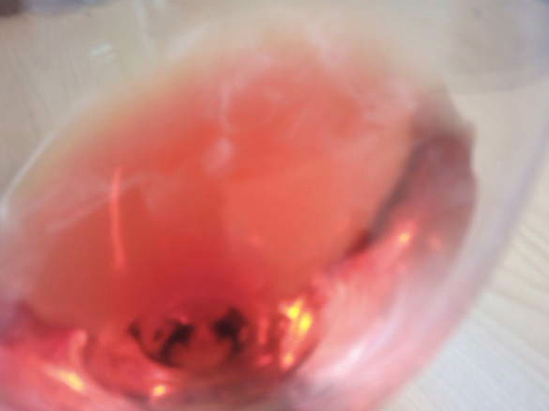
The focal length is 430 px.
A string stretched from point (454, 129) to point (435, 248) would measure 13.8 centimeters.
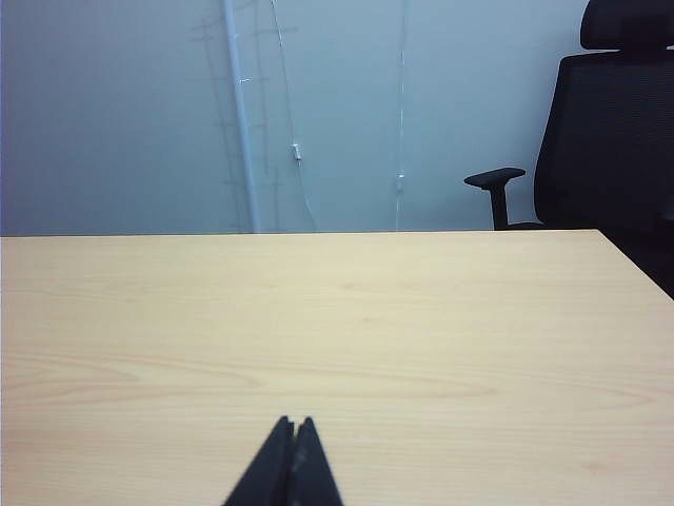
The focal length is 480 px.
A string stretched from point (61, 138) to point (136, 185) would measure 31.9 centimeters.
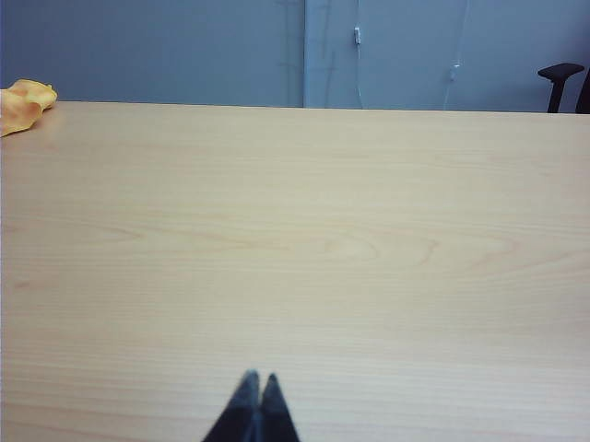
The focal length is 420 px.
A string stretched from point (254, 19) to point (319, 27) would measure 25.9 centimeters.
